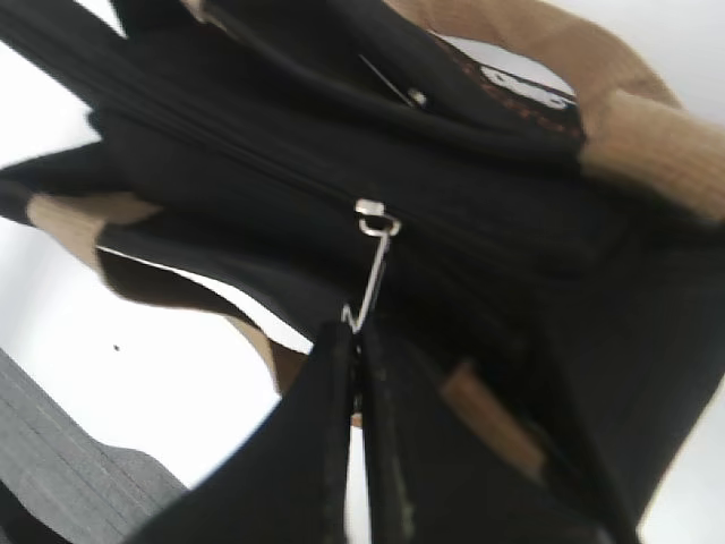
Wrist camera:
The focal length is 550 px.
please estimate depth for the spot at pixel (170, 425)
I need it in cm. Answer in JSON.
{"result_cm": 37.8}
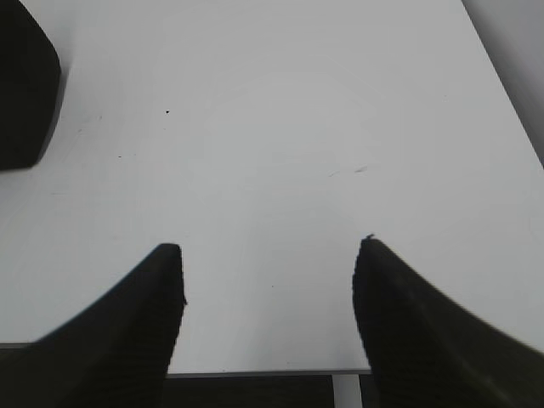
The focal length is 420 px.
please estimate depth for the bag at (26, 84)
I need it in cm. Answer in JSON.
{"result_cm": 40.4}
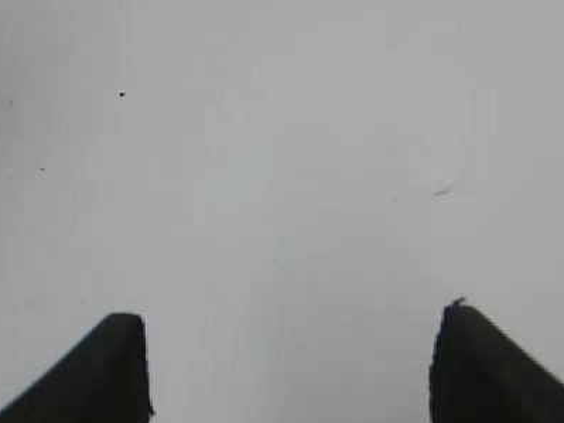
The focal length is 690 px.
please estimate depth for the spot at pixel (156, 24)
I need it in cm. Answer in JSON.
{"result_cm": 49.1}
